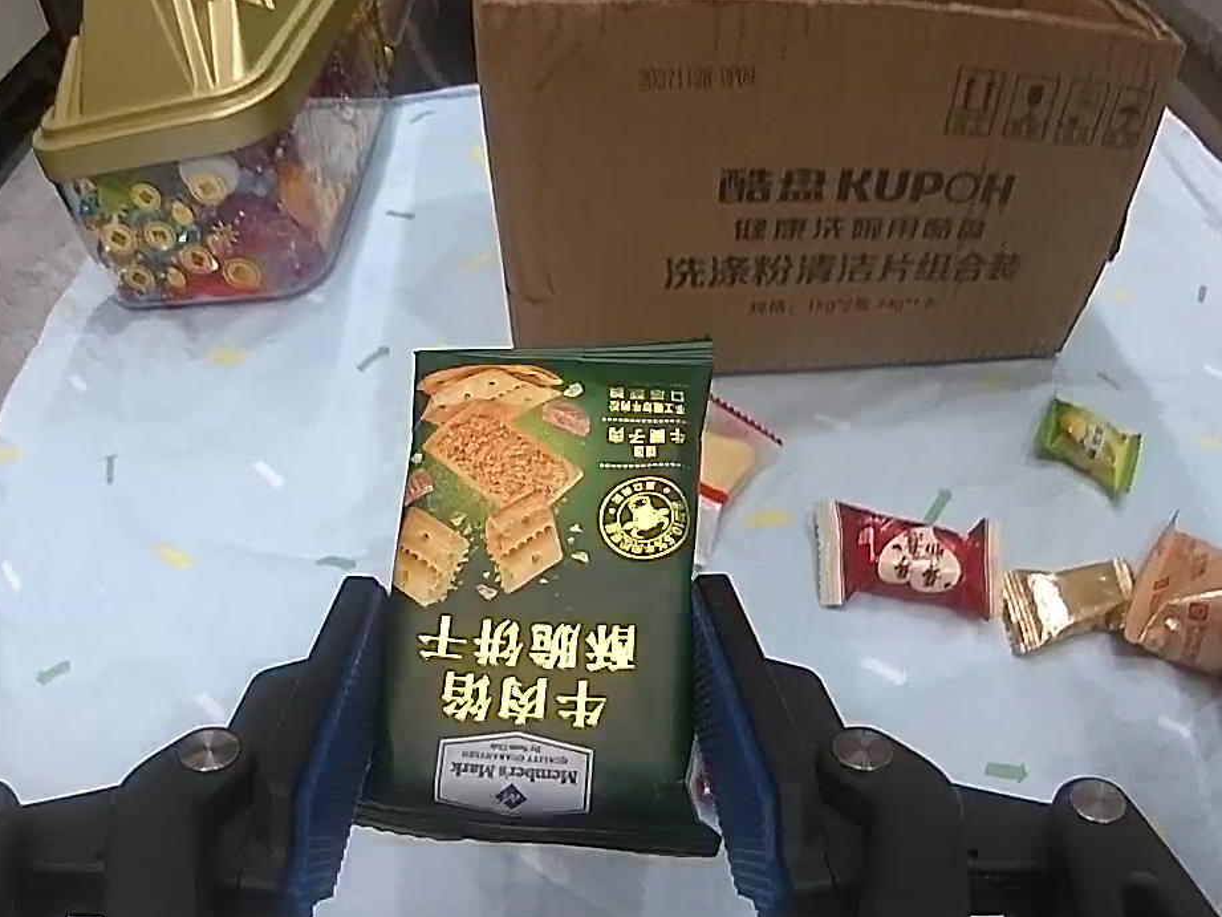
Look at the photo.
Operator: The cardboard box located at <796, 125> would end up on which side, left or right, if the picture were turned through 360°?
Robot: right
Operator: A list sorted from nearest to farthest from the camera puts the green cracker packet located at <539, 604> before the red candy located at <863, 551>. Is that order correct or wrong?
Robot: correct
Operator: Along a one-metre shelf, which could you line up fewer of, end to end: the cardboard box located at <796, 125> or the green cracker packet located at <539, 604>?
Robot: the cardboard box
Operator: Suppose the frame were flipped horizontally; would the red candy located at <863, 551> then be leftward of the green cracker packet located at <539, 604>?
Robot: yes
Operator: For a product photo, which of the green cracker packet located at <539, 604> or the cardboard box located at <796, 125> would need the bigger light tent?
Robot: the cardboard box
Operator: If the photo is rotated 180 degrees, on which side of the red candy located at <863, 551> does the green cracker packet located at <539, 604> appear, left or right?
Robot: right
